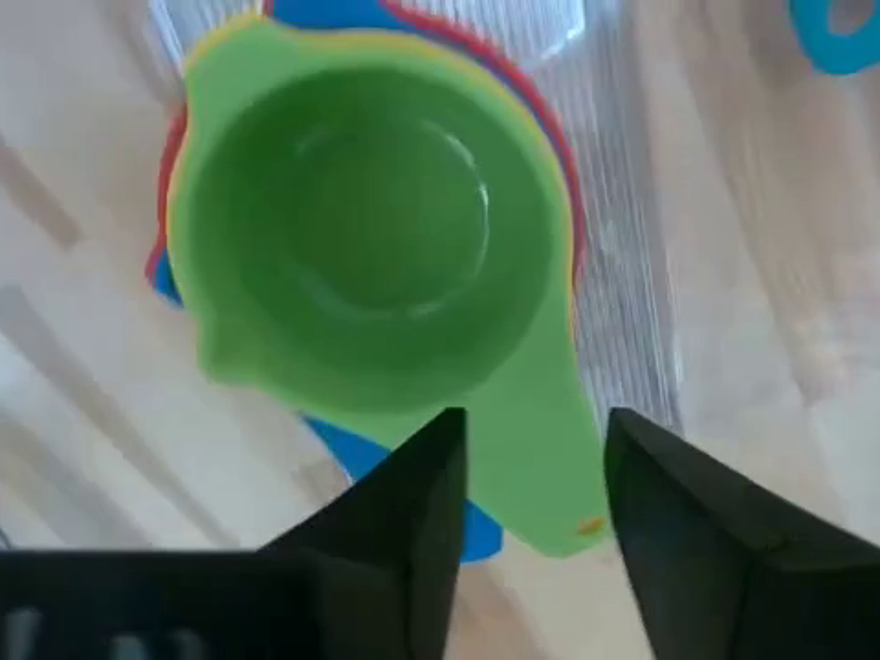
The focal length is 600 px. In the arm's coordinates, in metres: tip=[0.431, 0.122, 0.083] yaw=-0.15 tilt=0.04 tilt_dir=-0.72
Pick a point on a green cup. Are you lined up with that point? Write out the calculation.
Green cup: at (371, 228)
Going straight down, the gripper lands at: (508, 288)
Gap right in the image ≈ -0.039 m
Gap up in the image ≈ 0.024 m
Image right, in the arm's axes = (cos(yaw), sin(yaw)) = (cos(-0.15), sin(-0.15)) = (0.989, -0.149)
Image up, in the arm's axes = (-sin(yaw), cos(yaw)) = (0.149, 0.989)
Move = gap right · image right + gap up · image up = -0.039 · (0.989, -0.149) + 0.024 · (0.149, 0.989) = (-0.035, 0.030) m
Goal = tip + move = (0.431, 0.122) + (-0.035, 0.030) = (0.396, 0.152) m
Distance to move = √((-0.035)² + 0.030²) = 0.046 m
Lined up (within 0.02 m)? 0.046 ≥ 0.02, so no
